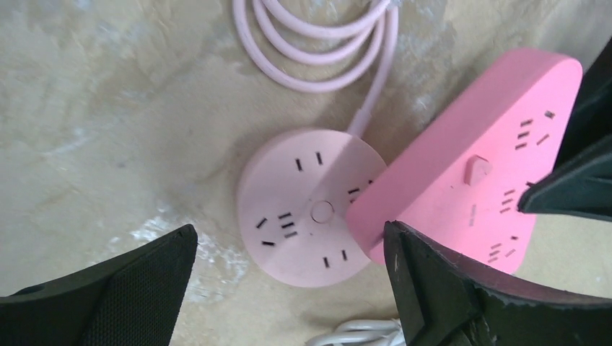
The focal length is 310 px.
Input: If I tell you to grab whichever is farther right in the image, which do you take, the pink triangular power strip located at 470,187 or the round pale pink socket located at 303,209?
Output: The pink triangular power strip
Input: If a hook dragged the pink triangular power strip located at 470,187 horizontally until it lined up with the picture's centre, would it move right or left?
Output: Left
